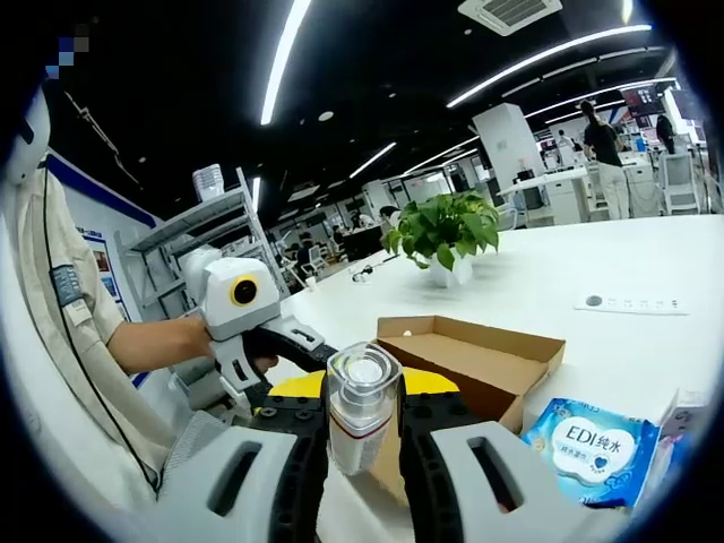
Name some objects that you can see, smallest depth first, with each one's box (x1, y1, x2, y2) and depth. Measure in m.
cardboard box: [370, 316, 564, 503], 0.261 m
green potted plant: [382, 191, 499, 287], 0.639 m
metal shelf rack: [114, 167, 290, 318], 2.342 m
white chair: [497, 204, 526, 232], 2.387 m
white chair: [302, 245, 327, 276], 5.651 m

